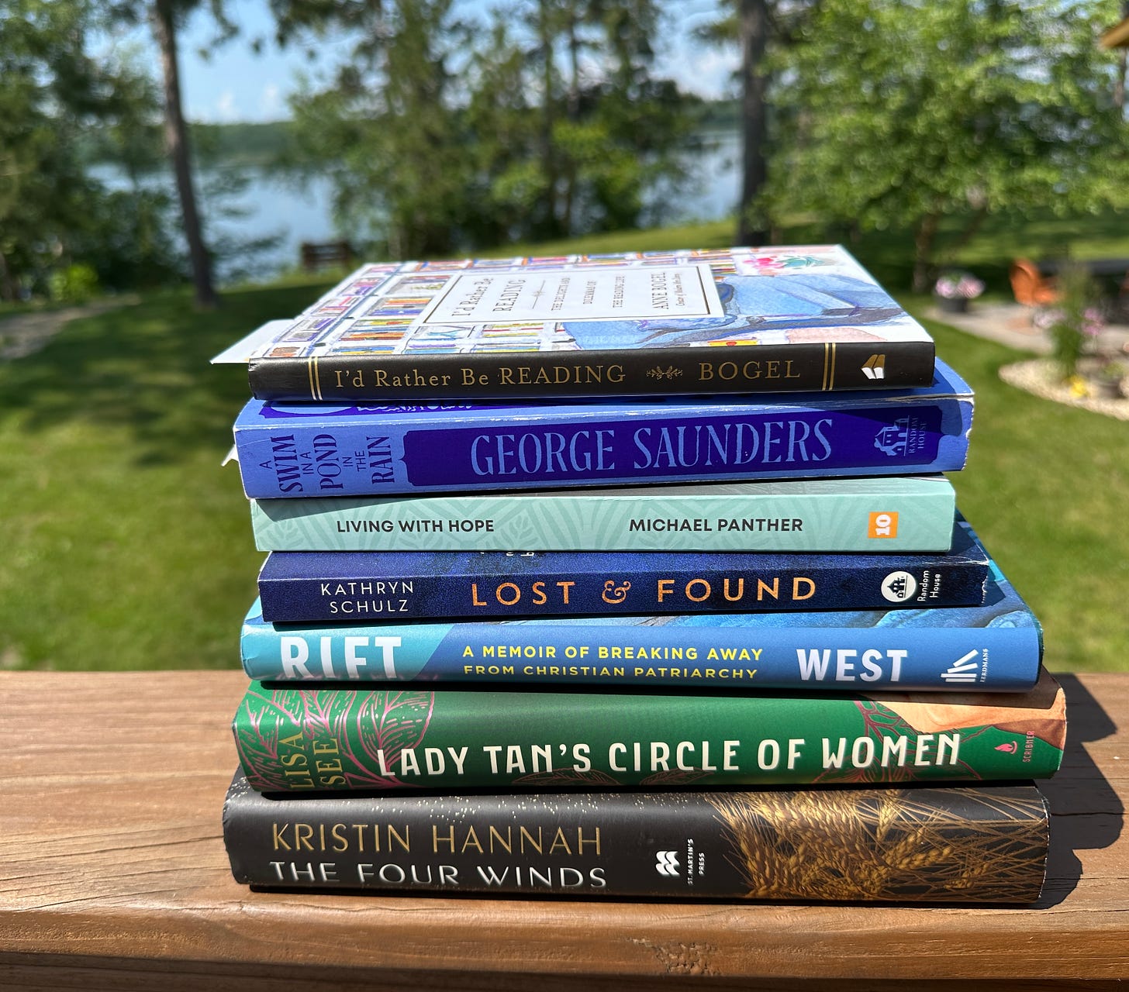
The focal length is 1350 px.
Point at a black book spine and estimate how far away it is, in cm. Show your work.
Pixel: (653, 842)
Edges: (224, 836), (1042, 848)
Span in pixels = √((1042 - 224)² + (848 - 836)²) = 818 px
Real span ≈ 23.9 cm
Distance = focal length · real span / span in pixels = 1350 · 23.9 / 818 = 39.4 cm
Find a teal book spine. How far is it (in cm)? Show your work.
Pixel: (629, 521)
Edges: (257, 526), (951, 514)
Span in pixels = √((951 - 257)² + (526 - 514)²) = 694 px
Real span ≈ 20.2 cm
Distance = focal length · real span / span in pixels = 1350 · 20.2 / 694 = 39.3 cm
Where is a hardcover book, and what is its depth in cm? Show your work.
Pixel: (639, 739)
Edges: (238, 739), (1062, 734)
Span in pixels = √((1062 - 238)² + (739 - 734)²) = 824 px
Real span ≈ 24.0 cm
Distance = focal length · real span / span in pixels = 1350 · 24.0 / 824 = 39.3 cm
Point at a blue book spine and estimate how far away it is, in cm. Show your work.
Pixel: (675, 651)
Edges: (246, 651), (1037, 645)
Span in pixels = √((1037 - 246)² + (651 - 645)²) = 791 px
Real span ≈ 22.9 cm
Distance = focal length · real span / span in pixels = 1350 · 22.9 / 791 = 39.1 cm
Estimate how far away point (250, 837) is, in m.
0.40
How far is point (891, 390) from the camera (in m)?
0.38
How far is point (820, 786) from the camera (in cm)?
39.6
